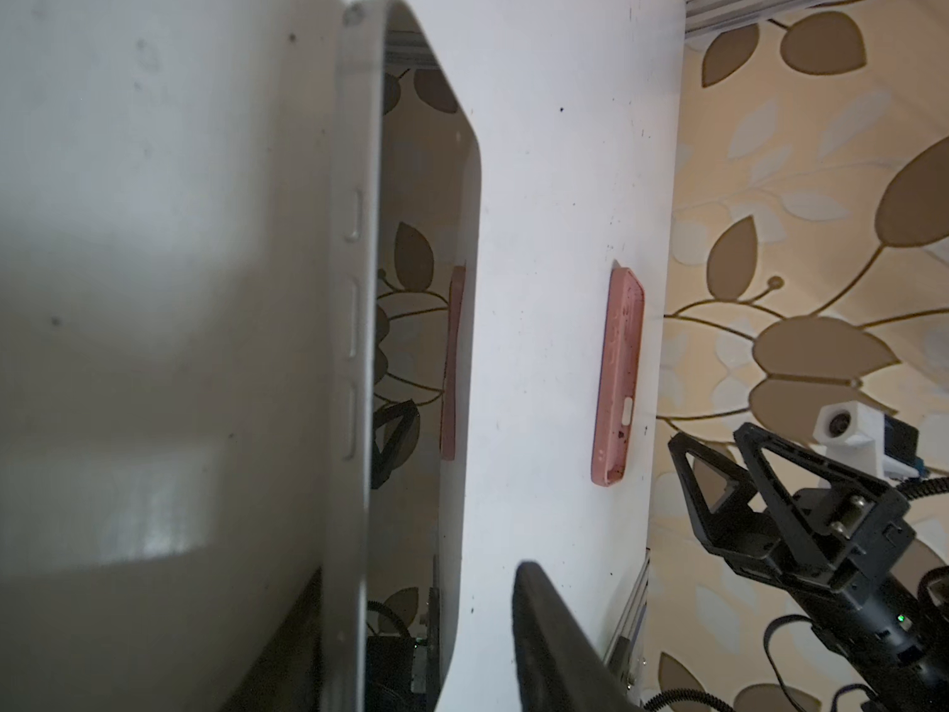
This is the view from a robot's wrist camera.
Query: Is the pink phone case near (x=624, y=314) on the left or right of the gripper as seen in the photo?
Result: right
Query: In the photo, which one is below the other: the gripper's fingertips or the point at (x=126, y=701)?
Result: the point at (x=126, y=701)
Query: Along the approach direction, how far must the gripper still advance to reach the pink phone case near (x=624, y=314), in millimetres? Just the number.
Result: 235
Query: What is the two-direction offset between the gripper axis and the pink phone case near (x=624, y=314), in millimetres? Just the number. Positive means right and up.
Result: 150, -35
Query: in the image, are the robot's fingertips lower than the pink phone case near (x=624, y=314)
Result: yes
